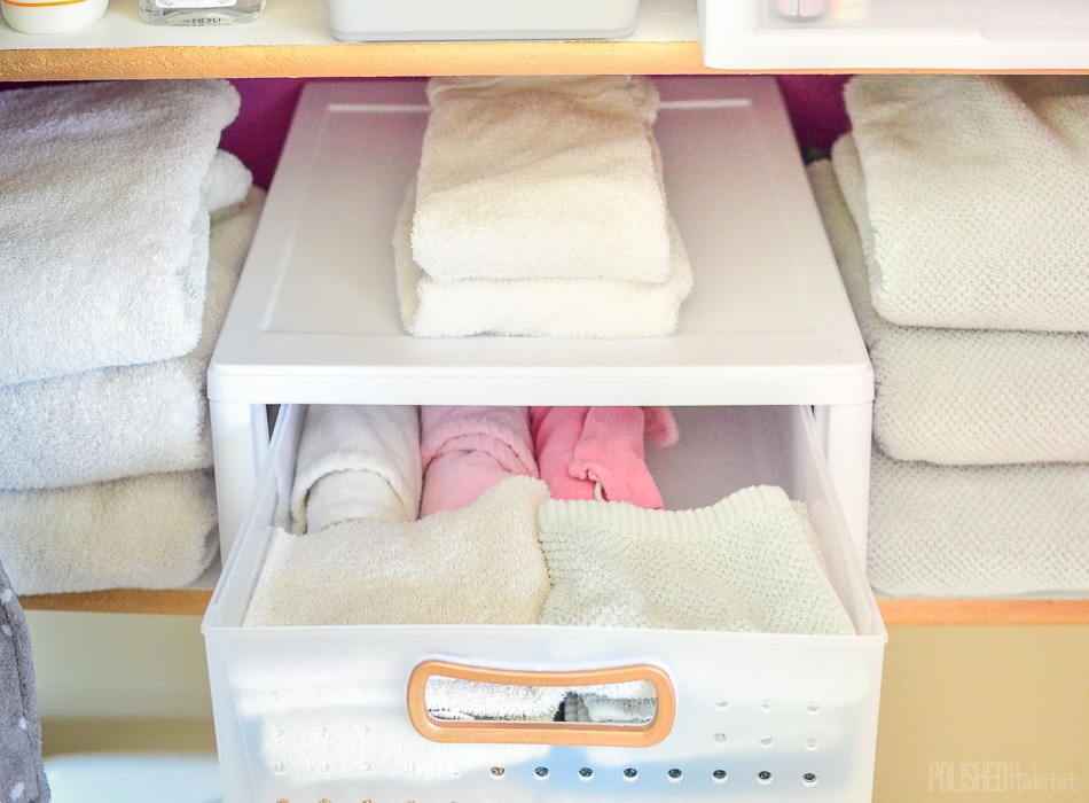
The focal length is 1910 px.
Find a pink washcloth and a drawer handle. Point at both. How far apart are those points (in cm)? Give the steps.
Pink washcloth: pixel (601, 451), depth ≈ 115.9 cm
Drawer handle: pixel (542, 729), depth ≈ 96.7 cm
Offset in the image plane ≈ 14.0 cm
Depth offset = 115.9 − 96.7 = 19.2 cm
Total distance = √(offset in the image plane² + depth offset²) = √(14.0² + 19.2²) = 23.8 cm
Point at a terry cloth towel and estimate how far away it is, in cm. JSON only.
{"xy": [689, 568], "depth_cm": 105.9}
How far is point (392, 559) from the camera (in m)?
1.05
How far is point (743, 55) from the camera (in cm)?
100.2
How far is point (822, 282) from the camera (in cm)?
114.5
